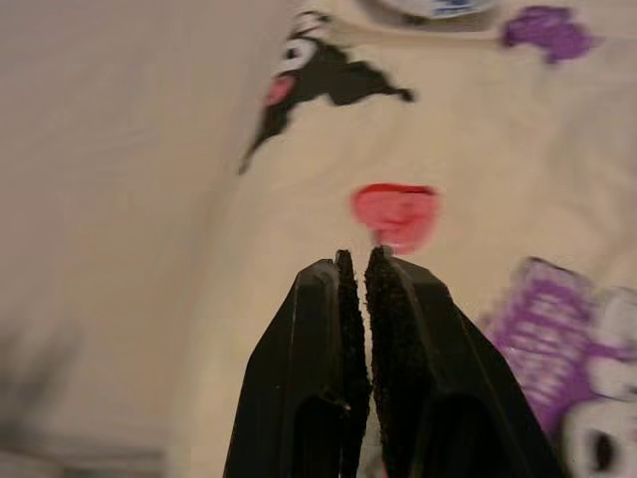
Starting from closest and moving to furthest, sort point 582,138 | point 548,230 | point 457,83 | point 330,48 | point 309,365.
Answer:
point 309,365
point 548,230
point 582,138
point 457,83
point 330,48

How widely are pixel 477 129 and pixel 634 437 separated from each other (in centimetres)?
24.0

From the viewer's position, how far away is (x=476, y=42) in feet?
1.359

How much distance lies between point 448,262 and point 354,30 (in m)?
0.301

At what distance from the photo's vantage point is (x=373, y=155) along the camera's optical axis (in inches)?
13.57

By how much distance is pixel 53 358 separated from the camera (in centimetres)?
32.7

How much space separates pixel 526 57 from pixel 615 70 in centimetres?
7.9

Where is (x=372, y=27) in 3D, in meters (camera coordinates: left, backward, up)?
(-0.062, -0.442, 0.232)

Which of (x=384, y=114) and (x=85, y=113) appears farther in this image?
(x=85, y=113)

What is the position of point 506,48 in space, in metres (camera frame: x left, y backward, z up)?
(-0.192, -0.403, 0.191)

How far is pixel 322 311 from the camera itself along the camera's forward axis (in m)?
0.073

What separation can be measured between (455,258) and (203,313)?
0.191 m

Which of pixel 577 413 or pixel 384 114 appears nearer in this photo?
pixel 577 413

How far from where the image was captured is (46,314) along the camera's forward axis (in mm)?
347

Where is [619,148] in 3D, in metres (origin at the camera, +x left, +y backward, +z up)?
(-0.246, -0.323, 0.072)

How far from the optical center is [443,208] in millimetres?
307

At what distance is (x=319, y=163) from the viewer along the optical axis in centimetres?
34.8

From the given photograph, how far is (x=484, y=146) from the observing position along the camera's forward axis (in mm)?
333

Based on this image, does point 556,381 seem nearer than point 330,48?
Yes

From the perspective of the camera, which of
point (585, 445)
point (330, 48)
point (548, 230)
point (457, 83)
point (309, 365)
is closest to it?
point (309, 365)

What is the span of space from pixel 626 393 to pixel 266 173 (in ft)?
0.970

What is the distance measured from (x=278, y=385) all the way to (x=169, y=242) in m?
0.331

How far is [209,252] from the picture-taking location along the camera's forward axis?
1.152 feet
